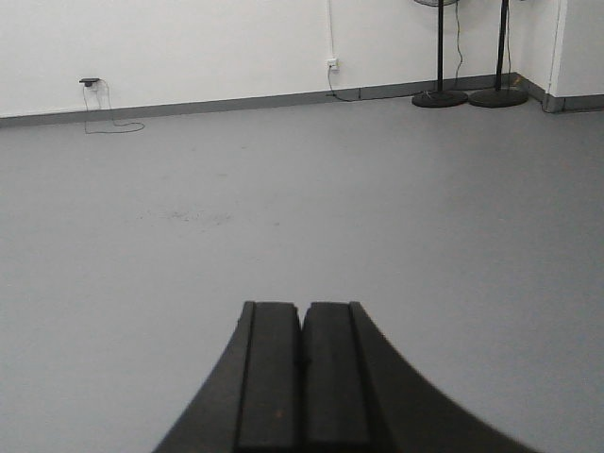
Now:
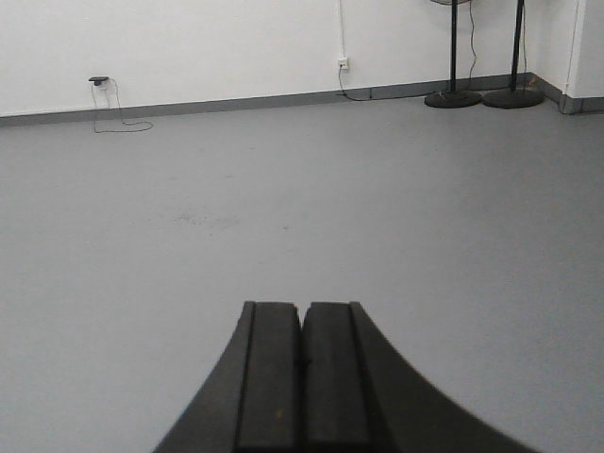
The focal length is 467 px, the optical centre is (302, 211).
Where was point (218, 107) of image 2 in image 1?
[209, 107]
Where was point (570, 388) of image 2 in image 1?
[549, 371]
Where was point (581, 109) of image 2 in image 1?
[564, 108]
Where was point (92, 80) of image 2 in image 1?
[82, 82]
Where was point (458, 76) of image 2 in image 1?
[444, 77]
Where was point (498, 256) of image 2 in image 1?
[482, 248]
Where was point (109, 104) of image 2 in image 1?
[100, 105]
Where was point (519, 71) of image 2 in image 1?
[504, 71]
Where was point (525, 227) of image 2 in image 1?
[508, 221]
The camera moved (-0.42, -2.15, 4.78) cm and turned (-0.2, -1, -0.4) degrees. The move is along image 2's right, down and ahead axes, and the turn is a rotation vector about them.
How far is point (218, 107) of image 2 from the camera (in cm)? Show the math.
Match in image 1: (209, 107)
Lens distortion: small
With the camera's turn undone = (209, 107) rotated by (0.2, 1, 0.4) degrees = (218, 105)
Disparity in y = 105 − 107 = -2 px, too small to triangulate
Estimated depth ≈ 388.9 cm
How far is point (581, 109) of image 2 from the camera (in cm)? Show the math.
Match in image 1: (564, 108)
Lens distortion: small
With the camera's turn undone = (564, 108) rotated by (0.2, 1, 0.4) degrees = (576, 107)
Disparity in x = 576 − 581 = -5 px, too small to triangulate
Estimated depth ≈ 280.1 cm
